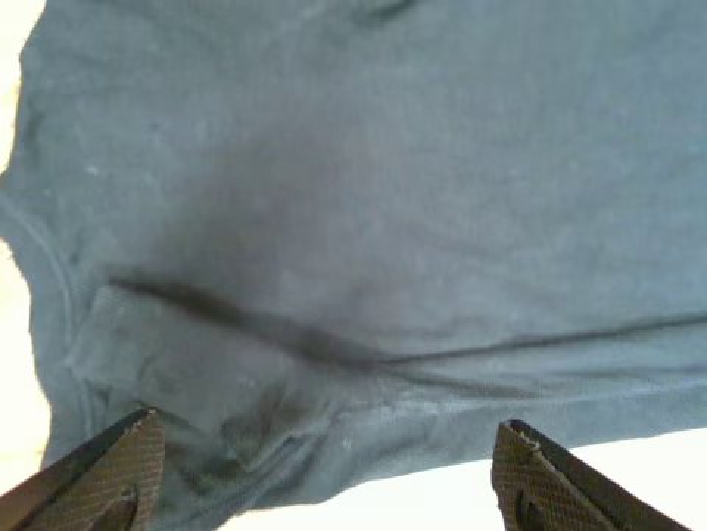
**Question:** Tell me how far it is between point (414, 245) and point (458, 260). I need it in m.
**Answer:** 0.026

**Question:** What's the depth of point (416, 288) in this frame in m?
**Answer:** 0.263

**Question:** closer to camera: point (529, 488) or point (366, 424)?
**Answer:** point (529, 488)

**Question:** Depth to point (121, 328), please. I need it in m.
**Answer:** 0.245

**Question:** Estimate the camera's range to point (414, 245). I need it in m.
**Answer:** 0.260

**Question:** How far is point (458, 260) from me, looking through this camera in m?
**Answer:** 0.264

**Question:** Point (121, 328) from point (366, 424), distance in m?
**Answer:** 0.142

